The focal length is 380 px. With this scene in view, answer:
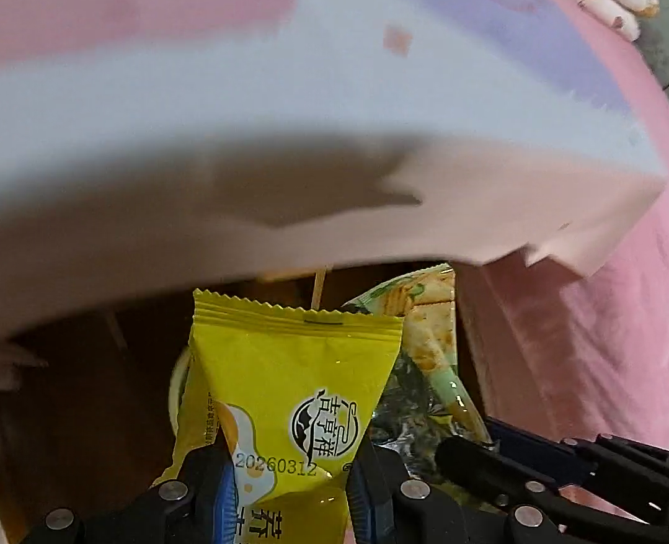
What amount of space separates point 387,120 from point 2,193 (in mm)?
133

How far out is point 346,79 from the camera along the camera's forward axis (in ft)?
0.43

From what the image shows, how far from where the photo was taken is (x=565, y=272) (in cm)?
39.8

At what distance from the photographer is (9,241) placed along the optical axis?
99 mm

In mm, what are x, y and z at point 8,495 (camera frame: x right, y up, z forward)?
(-642, -426, 441)

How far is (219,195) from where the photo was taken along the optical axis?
129 mm

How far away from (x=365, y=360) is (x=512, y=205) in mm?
178

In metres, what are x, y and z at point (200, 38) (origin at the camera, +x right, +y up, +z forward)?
(-0.047, 0.091, 0.119)

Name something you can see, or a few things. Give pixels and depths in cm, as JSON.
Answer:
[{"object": "yellow snack packet", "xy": [284, 428], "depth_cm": 8.3}]

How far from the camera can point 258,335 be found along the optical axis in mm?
90

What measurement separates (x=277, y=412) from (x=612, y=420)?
474 mm

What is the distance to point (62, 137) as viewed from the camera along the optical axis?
92 mm

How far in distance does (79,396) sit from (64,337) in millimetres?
124

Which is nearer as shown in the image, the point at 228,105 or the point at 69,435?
the point at 228,105

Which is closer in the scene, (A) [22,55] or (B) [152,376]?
(A) [22,55]

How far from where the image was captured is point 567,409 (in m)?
0.39

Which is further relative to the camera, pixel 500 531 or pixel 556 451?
pixel 556 451

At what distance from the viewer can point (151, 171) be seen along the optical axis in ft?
0.34
